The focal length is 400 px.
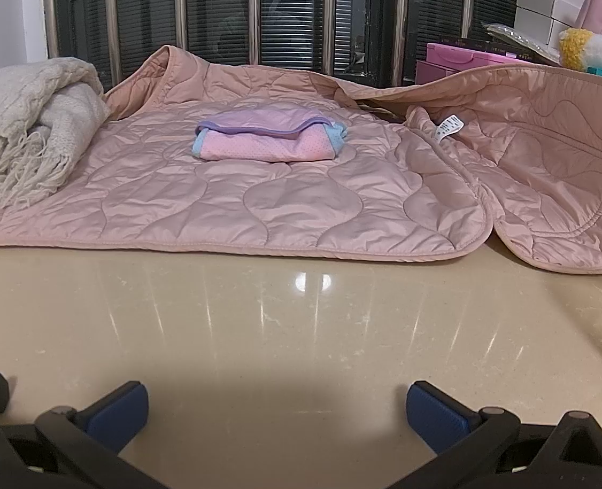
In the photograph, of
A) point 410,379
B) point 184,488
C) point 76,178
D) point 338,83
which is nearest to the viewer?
point 184,488

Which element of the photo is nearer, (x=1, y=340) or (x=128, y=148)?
(x=1, y=340)

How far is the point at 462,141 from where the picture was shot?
1.571 feet

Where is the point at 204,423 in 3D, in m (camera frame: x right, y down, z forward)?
(-0.037, 0.069, 0.140)

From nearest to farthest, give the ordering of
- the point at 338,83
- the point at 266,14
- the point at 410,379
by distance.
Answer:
the point at 410,379, the point at 338,83, the point at 266,14

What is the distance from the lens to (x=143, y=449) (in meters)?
0.127

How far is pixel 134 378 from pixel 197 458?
2.00 inches

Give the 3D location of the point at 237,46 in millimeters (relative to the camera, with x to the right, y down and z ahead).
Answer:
(-114, -380, 684)

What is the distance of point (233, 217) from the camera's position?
268mm

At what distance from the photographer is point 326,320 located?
0.639 feet

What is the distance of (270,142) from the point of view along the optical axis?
1.216 ft

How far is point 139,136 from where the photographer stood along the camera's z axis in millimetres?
468

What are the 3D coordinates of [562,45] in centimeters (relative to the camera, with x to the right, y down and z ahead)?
(30.5, -24.3, 34.8)

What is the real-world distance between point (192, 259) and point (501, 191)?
0.278 metres

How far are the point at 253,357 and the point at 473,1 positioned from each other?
78.3 cm

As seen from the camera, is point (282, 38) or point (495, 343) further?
point (282, 38)

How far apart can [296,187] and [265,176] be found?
0.136 ft

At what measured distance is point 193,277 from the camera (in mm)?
223

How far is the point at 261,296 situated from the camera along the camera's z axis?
8.29 inches

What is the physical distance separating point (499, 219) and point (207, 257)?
0.673ft

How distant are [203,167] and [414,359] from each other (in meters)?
0.262

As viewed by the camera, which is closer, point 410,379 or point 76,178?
point 410,379

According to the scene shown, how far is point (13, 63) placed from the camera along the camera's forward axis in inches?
25.02
